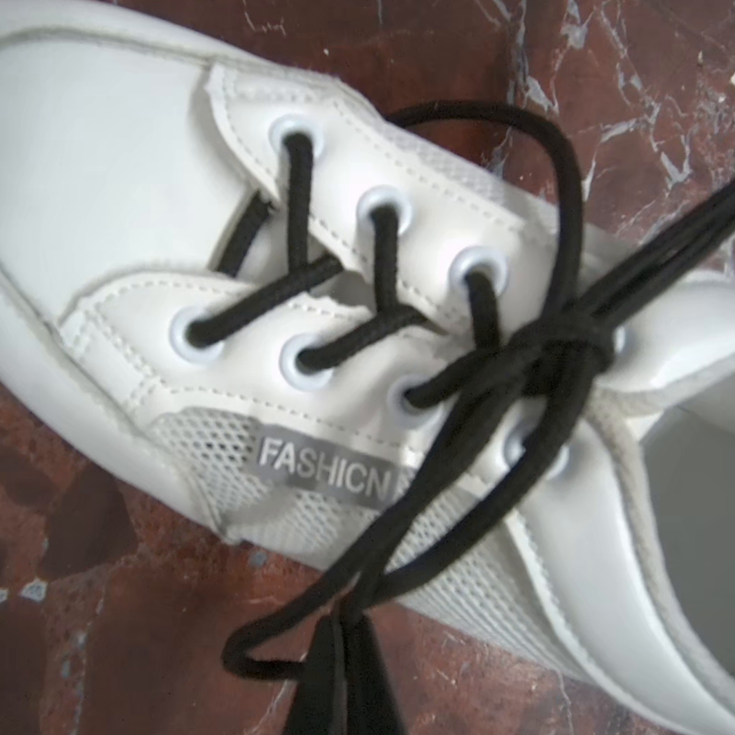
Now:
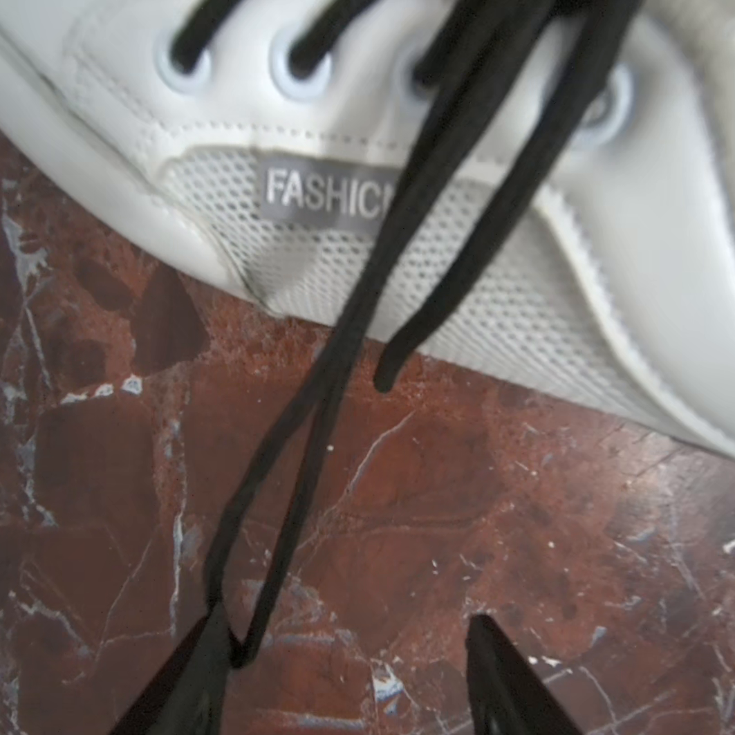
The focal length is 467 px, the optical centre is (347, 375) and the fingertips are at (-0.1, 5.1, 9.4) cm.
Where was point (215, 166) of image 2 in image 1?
[209, 422]
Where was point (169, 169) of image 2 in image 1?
[161, 418]
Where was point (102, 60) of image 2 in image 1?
[115, 322]
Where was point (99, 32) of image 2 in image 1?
[118, 301]
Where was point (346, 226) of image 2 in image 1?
[330, 492]
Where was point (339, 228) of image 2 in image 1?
[321, 492]
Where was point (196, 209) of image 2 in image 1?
[179, 454]
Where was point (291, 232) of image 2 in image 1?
[274, 488]
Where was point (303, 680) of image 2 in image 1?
out of view
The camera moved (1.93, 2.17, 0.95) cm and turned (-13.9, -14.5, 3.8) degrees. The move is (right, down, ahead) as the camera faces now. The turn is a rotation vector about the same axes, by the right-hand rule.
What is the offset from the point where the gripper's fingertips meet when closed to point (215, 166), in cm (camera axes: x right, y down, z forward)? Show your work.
Match in image 1: (209, 422)
Lens distortion: small, but non-square pixels can throw off triangulation
Estimated depth ≈ 7.9 cm
Right of the camera ≈ -2.2 cm
Down from the camera ≈ -3.3 cm
Offset = (right, down, depth) - fingertips = (-2.2, -3.3, 7.9) - (-0.1, 5.1, 9.4) = (-2.1, -8.4, -1.5) cm
Is that point where the fingertips would close? no
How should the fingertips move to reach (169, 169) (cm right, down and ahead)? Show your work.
Match in image 1: (161, 418)
Lens distortion: small, but non-square pixels can throw off triangulation
Estimated depth ≈ 8.2 cm
Right of the camera ≈ -3.1 cm
Down from the camera ≈ -3.4 cm
Offset = (right, down, depth) - fingertips = (-3.1, -3.4, 8.2) - (-0.1, 5.1, 9.4) = (-3.0, -8.5, -1.2) cm
Is that point where the fingertips would close? no
